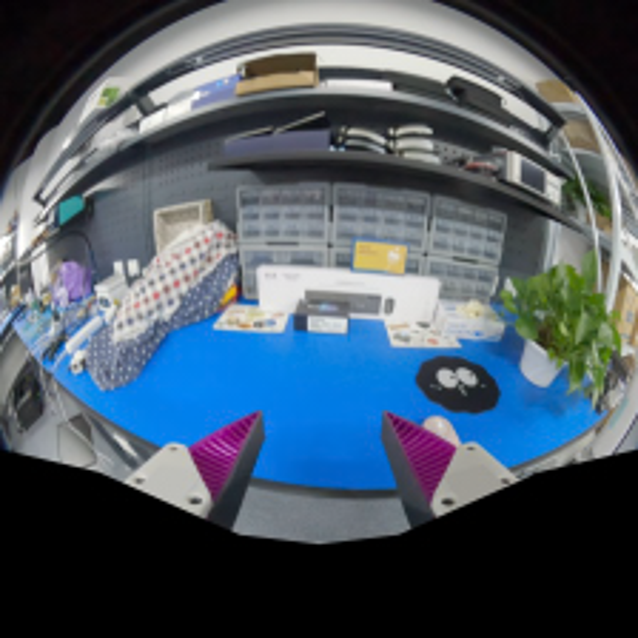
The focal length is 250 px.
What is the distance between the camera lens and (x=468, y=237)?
2.128ft

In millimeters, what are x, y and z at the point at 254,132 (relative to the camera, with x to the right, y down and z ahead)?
(-183, -524, 538)

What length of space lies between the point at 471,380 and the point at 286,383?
0.423 metres

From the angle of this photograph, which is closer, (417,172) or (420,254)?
(417,172)

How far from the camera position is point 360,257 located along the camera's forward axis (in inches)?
25.94

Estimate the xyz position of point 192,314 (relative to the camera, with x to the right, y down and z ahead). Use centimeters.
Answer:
(-38.7, -1.1, 68.9)

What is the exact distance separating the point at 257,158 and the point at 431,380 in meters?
0.654

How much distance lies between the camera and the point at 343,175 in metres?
0.756

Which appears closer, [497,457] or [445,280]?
[497,457]

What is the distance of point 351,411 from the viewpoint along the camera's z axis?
43.5cm

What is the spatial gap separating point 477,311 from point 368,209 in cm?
43.6

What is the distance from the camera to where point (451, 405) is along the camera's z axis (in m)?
0.430

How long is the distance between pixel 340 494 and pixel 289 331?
455 mm

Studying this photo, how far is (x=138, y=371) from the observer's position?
1.548 ft

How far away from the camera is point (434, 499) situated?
62mm

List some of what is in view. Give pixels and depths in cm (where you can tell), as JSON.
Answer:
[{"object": "checkered bag", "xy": [149, 303], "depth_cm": 59.2}, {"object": "blue mat", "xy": [286, 385], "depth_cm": 49.3}, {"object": "potted green plant", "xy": [571, 323]}, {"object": "white box", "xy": [343, 289], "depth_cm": 70.9}]

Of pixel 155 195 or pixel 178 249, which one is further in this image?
pixel 155 195

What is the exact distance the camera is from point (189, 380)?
48.5 cm
